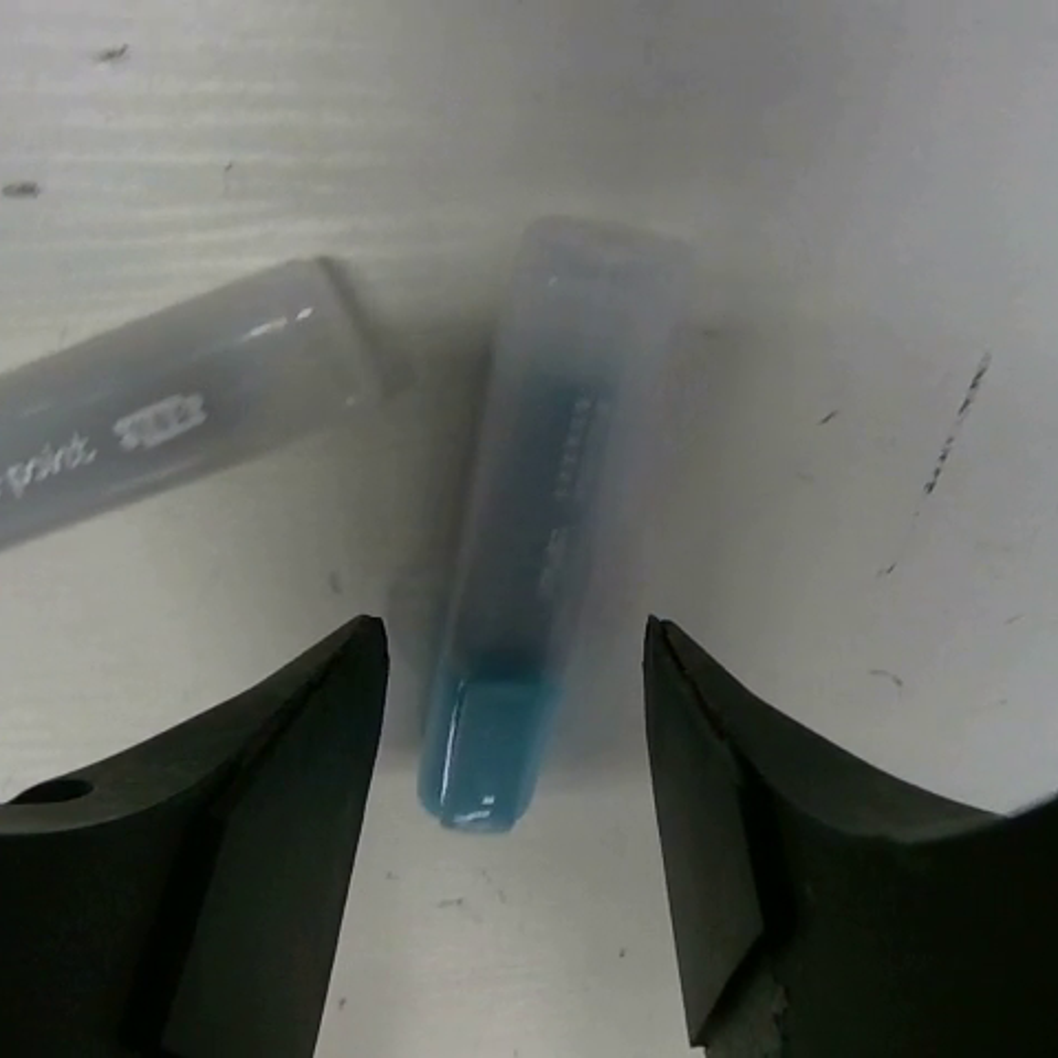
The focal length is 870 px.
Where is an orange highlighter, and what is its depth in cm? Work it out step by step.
Location: (188, 391)
Endpoints: (60, 352), (118, 502)
Span in the image = √((118 - 60)² + (502 - 352)²) = 161 px
True span ≈ 2.3 cm
Distance from the camera = focal length × true span / span in the image = 870 × 2.3 / 161 = 12.4 cm
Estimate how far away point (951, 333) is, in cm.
13.5
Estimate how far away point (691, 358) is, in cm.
13.3
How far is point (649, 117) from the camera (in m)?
0.113
